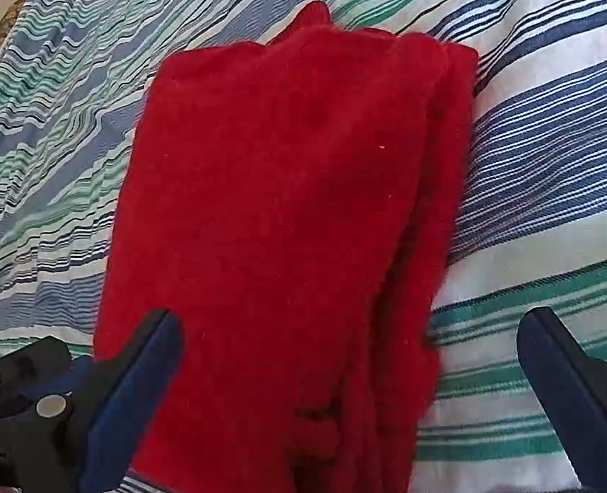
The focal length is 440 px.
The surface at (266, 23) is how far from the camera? Approximately 10.9 in.
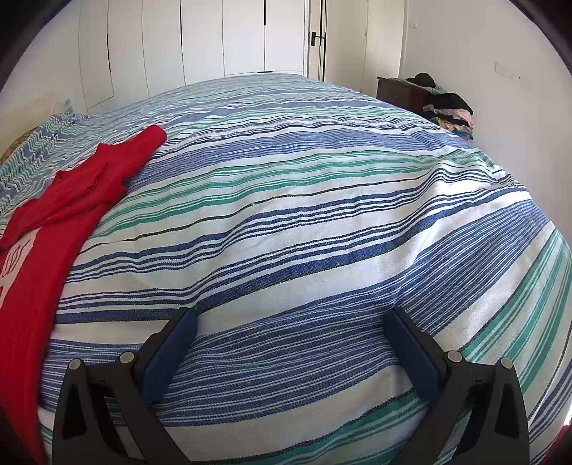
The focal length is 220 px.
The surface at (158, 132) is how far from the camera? Approximately 9.1 in.
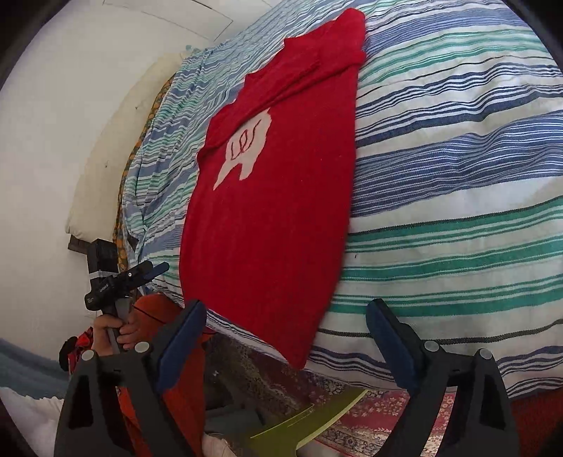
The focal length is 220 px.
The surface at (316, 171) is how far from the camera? Approximately 6.4 in.
